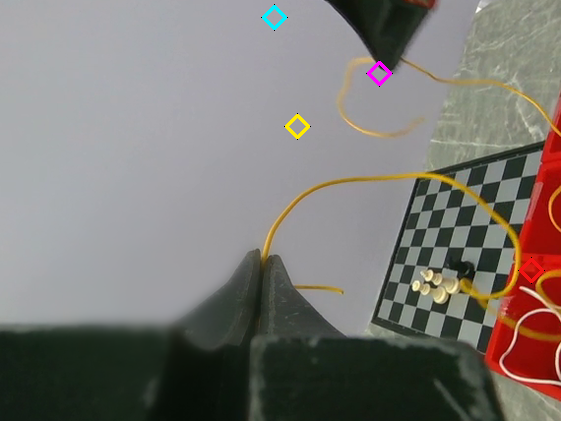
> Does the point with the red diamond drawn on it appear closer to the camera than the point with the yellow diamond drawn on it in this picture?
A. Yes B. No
A.
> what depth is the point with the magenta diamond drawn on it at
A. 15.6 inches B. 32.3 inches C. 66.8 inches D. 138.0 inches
B.
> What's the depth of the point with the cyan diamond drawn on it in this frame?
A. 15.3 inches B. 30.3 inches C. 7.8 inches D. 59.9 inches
B.
